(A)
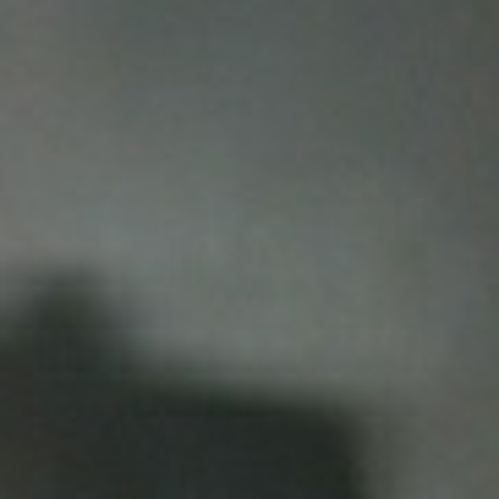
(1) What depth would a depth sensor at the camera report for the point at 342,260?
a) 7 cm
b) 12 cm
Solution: b)
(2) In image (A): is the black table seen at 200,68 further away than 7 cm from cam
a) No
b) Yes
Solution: b)
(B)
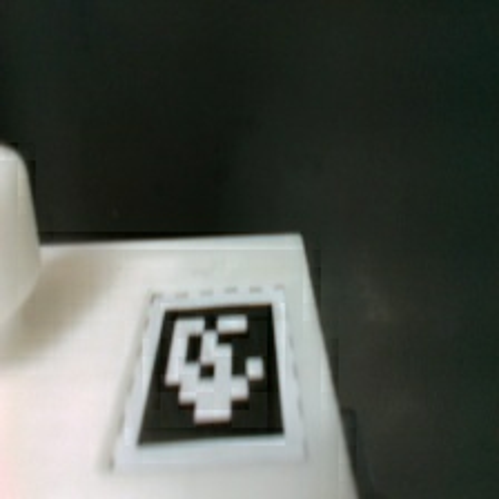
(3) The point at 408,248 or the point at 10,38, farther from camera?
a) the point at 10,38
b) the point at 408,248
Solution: b)
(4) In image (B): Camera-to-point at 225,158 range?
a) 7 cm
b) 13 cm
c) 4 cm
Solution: b)
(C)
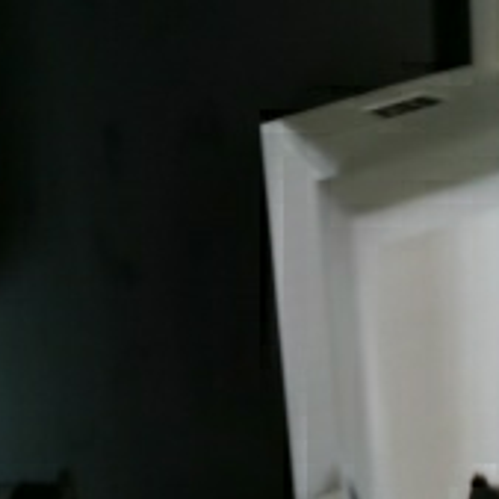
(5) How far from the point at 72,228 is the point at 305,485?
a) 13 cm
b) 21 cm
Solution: a)
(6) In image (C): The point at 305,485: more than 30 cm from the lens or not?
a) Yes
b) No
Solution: b)
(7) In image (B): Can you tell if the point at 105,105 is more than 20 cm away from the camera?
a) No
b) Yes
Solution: a)
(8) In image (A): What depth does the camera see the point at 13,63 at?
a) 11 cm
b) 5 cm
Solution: a)
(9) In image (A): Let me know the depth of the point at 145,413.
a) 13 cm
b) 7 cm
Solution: a)
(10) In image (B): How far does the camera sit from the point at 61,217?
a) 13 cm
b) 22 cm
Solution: a)
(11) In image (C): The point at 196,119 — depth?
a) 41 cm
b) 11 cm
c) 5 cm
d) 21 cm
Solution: d)
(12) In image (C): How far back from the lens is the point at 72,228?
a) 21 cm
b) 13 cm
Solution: a)
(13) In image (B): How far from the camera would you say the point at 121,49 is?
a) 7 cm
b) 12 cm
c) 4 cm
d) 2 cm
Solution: b)
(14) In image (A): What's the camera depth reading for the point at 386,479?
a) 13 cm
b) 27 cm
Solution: a)
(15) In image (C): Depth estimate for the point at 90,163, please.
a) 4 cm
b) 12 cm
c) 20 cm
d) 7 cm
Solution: c)
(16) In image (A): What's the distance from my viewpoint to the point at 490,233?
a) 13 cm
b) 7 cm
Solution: a)
